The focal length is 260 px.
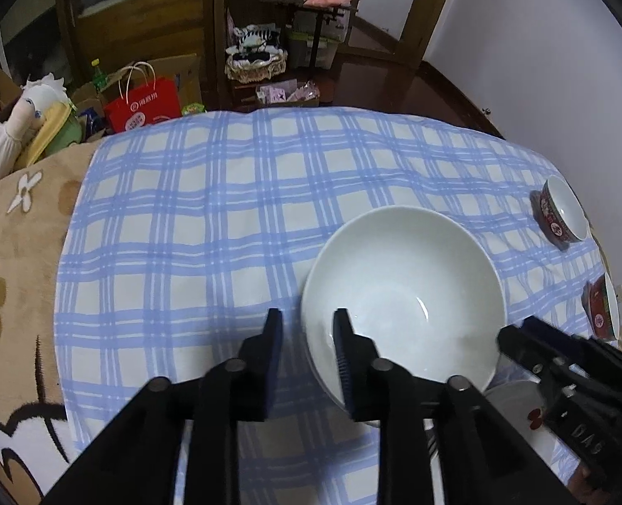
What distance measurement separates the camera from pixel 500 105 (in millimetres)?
1051

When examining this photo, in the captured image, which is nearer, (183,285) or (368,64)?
(183,285)

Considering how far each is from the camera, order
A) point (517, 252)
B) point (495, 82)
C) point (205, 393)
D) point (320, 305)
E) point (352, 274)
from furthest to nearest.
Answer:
point (495, 82), point (517, 252), point (352, 274), point (320, 305), point (205, 393)

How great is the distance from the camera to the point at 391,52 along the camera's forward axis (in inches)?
57.27

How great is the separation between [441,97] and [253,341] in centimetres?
201.1

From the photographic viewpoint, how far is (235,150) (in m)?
0.239

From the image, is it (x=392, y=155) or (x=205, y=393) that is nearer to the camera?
(x=205, y=393)

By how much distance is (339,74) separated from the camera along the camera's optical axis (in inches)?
49.27

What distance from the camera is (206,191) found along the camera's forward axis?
21.7cm

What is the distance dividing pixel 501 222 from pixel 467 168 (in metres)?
0.089

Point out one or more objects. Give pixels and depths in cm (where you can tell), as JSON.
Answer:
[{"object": "blue plaid tablecloth", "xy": [212, 229], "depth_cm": 20.3}, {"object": "large white bowl", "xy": [403, 296], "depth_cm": 17.8}, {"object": "red bag", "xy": [146, 105], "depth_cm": 55.2}, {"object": "tan flowered blanket", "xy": [17, 246]}]

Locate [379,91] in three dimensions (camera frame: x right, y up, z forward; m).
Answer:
(0.403, 0.934, 1.237)

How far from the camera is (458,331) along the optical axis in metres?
0.157

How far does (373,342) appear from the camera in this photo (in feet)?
0.300

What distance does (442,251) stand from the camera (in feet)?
0.542

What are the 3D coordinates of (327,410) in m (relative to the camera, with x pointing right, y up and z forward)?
(0.012, -0.109, 0.151)

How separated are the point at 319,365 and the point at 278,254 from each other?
3.97 inches

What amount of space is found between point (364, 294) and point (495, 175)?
0.296 m
